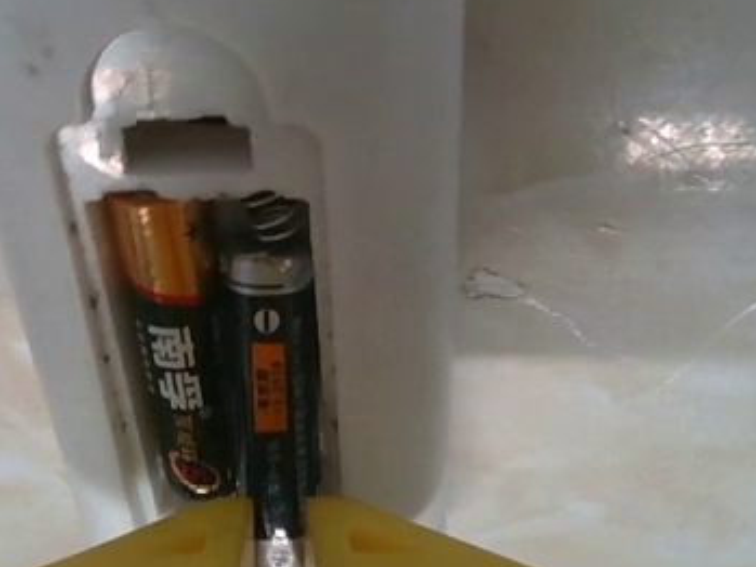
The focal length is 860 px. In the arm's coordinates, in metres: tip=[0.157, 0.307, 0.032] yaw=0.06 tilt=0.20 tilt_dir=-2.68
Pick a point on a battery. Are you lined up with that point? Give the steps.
Battery: at (161, 234)
Where the gripper would land: (313, 383)
Error right in the picture ≈ -0.013 m
Error up in the picture ≈ 0.036 m
Picture right, in the arm's axes = (cos(yaw), sin(yaw)) = (cos(0.06), sin(0.06)) = (0.998, 0.060)
Picture up, in the arm's axes = (-sin(yaw), cos(yaw)) = (-0.060, 0.998)
Move = error right × picture right + error up × picture up = -0.013 × (0.998, 0.060) + 0.036 × (-0.060, 0.998) = (-0.015, 0.035) m
New position = tip + move = (0.157, 0.307) + (-0.015, 0.035) = (0.142, 0.342) m
Length of the move = √((-0.015)² + 0.035²) = 0.038 m
Lined up (within 0.02 m)? 0.038 ≥ 0.02, so no
